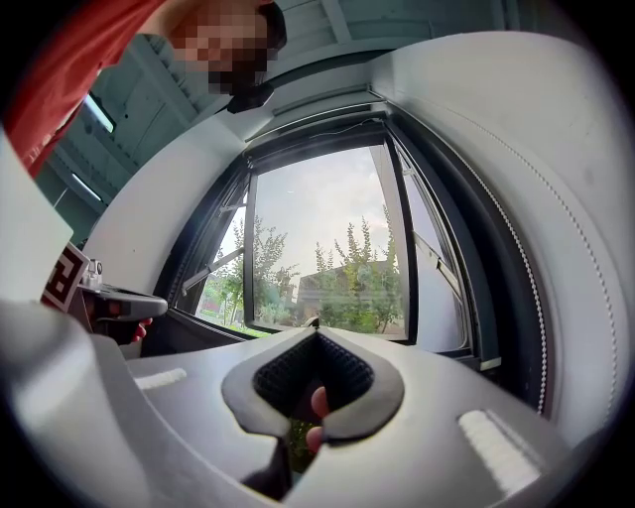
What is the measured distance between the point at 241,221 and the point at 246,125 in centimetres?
59.4

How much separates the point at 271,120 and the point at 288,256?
43.21 inches

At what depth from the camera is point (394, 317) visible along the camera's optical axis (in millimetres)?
462

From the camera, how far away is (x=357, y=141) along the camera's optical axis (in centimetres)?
54.2

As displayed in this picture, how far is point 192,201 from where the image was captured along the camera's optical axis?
45.2 cm

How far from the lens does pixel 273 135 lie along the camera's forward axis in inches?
25.97

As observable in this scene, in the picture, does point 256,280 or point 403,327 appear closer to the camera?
point 403,327

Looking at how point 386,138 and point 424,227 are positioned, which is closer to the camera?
point 424,227

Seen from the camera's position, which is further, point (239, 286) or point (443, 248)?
point (239, 286)

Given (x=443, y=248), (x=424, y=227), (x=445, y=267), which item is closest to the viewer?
(x=445, y=267)

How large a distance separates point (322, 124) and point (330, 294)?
0.694 metres

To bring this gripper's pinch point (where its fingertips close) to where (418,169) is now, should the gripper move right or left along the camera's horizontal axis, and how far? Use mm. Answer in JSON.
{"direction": "right", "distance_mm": 238}

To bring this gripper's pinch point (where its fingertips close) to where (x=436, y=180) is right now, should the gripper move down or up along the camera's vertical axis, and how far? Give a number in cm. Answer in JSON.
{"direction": "up", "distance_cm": 19.7}

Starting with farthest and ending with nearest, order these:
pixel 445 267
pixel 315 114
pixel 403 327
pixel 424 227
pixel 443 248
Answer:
1. pixel 315 114
2. pixel 403 327
3. pixel 424 227
4. pixel 443 248
5. pixel 445 267

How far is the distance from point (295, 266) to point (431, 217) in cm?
49.1

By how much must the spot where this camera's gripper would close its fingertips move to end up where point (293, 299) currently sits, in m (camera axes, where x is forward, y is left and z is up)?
(0.490, 0.079, -0.134)

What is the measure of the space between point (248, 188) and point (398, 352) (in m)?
0.818

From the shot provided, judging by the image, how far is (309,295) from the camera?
0.576 meters

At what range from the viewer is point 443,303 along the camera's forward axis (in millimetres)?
361

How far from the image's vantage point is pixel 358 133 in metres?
0.512

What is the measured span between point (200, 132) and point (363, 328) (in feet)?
3.266

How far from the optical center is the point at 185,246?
0.403 meters

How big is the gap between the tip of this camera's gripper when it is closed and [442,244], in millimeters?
349

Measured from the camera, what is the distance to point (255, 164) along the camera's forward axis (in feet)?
2.241

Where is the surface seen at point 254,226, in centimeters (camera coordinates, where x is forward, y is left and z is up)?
(70.0, 29.0, 12.7)

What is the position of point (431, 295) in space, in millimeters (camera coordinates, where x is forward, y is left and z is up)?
(393, -361, -131)

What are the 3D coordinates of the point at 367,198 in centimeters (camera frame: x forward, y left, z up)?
(53.8, -20.1, 20.5)
